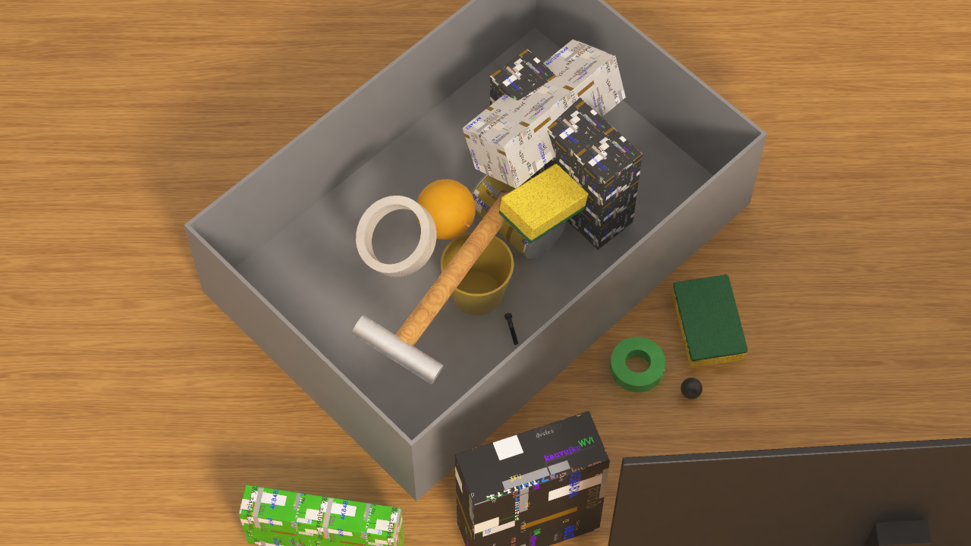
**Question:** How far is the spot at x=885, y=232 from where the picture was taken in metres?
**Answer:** 2.45

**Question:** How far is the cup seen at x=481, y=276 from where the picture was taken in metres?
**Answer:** 2.41

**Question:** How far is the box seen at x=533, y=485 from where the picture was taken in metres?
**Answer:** 2.05

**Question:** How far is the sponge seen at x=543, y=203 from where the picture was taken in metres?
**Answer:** 2.31

